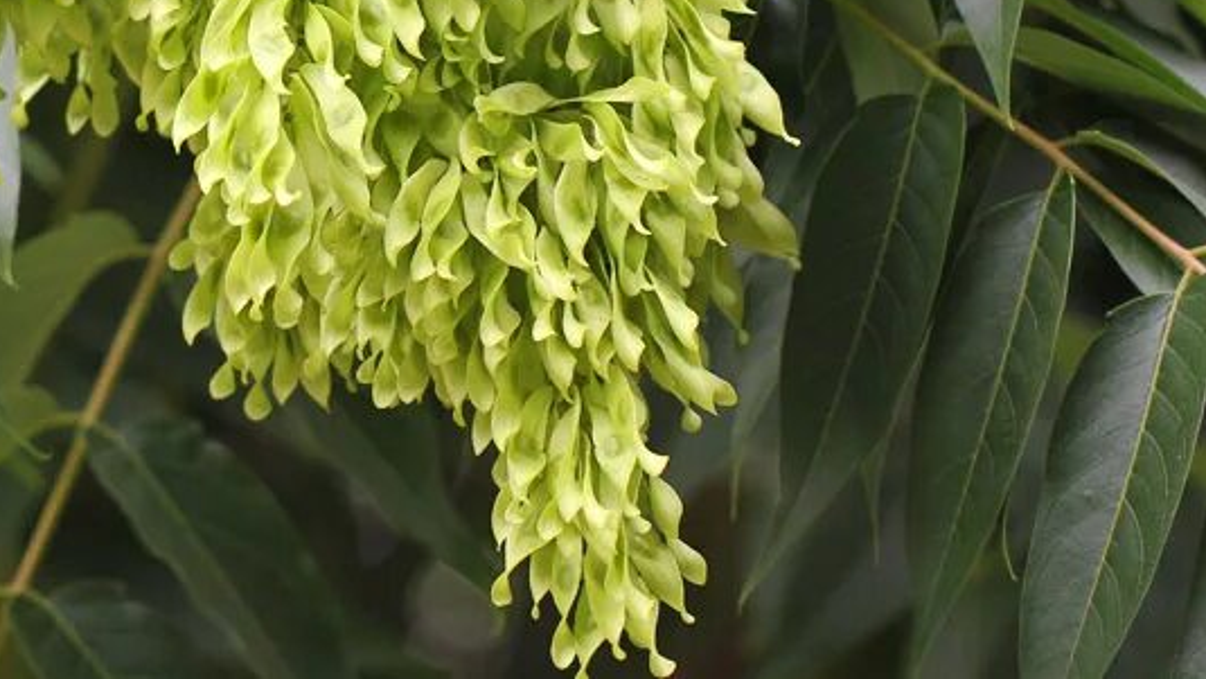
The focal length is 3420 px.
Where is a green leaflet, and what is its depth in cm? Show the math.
Location: (981, 391)
Edge pixels: (914, 653), (1040, 192)
Apparent span = √((1040 - 914)² + (653 - 192)²) = 478 px
Real span ≈ 11.0 cm
Distance from the camera = focal length × real span / apparent span = 3420 × 11.0 / 478 = 78.7 cm
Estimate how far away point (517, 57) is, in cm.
71.9
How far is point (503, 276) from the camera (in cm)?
69.1
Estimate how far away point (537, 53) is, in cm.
72.1
